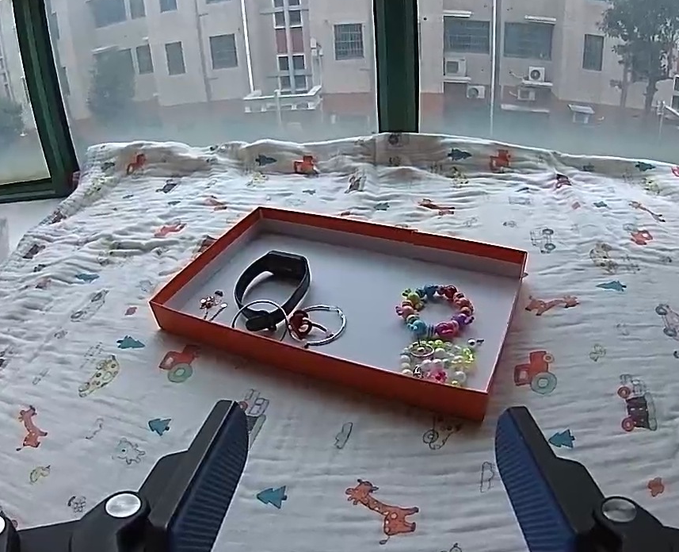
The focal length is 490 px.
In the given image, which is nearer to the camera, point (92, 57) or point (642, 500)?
point (642, 500)

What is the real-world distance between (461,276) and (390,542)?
27.9cm

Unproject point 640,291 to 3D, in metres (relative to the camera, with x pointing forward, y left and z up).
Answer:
(0.419, -0.299, -0.015)

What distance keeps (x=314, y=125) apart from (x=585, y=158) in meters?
0.408

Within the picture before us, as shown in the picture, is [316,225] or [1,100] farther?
[1,100]

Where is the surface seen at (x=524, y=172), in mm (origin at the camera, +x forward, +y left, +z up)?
(634, -256, 145)

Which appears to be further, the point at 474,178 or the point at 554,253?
the point at 474,178

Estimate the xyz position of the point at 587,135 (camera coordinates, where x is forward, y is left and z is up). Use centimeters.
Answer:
(65.1, -37.4, 21.6)

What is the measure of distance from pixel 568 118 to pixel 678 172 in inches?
7.41

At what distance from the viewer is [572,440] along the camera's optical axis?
0.960 ft

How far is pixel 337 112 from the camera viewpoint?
70.2 centimetres

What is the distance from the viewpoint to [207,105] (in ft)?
2.382

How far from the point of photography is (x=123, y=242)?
1.886 feet

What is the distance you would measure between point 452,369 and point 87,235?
51.2 centimetres

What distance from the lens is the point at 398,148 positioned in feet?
2.151

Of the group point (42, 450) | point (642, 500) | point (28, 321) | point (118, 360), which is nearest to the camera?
point (642, 500)

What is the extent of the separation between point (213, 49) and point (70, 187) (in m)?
0.381

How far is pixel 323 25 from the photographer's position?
63.1 cm

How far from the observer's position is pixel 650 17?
1.733 ft

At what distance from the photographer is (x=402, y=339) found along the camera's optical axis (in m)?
0.397

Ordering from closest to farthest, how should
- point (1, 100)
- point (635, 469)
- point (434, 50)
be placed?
point (635, 469) → point (434, 50) → point (1, 100)

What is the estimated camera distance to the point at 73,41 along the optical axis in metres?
0.681

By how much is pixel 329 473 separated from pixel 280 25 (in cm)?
60.2
